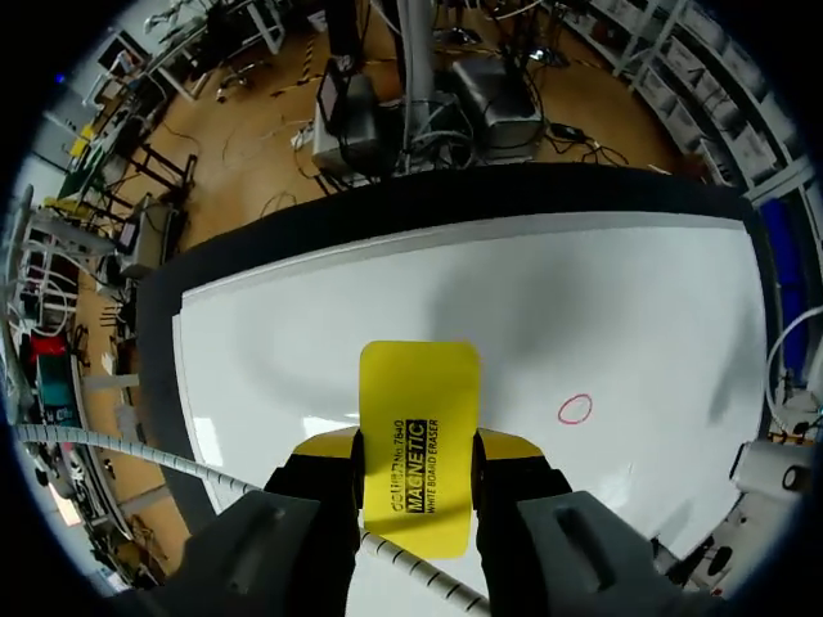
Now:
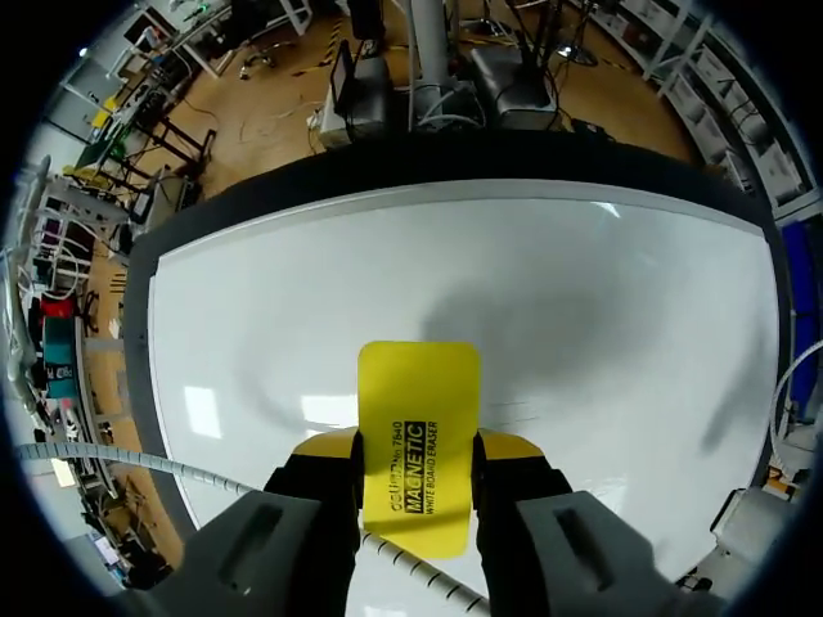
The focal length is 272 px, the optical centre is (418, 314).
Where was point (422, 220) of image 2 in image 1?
[492, 254]
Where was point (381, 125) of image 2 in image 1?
[373, 142]
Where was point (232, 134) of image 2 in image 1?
[214, 158]
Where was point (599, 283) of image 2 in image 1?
[626, 295]
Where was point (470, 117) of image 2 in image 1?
[458, 131]
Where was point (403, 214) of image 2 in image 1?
[474, 248]
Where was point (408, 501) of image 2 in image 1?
moved
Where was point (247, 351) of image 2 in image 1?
[324, 390]
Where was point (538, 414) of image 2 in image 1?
[593, 404]
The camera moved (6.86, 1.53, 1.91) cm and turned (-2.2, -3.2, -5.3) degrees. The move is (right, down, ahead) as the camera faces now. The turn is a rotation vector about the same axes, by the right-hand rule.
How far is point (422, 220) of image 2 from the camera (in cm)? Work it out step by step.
Same point in image 1: (492, 254)
Lens distortion: small
Without the rotation = (492, 254) rotated by (2.2, 3.2, 5.3) degrees = (515, 250)
Disparity in x = 515 - 422 = 93 px
Pixels from centre = 515 - 418 = 97 px
Depth = (focal length * move right - pixels from centre * move ahead) / disparity = (272 * 6.86 - 97 * 1.91) / 93 = (1865.92 - 185.27) / 93 = 1680.65 / 93 = 18.1 cm
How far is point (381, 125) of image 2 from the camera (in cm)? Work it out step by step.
Same point in image 1: (373, 142)
Lens distortion: too large to triangulate
Depth ≈ 69.2 cm
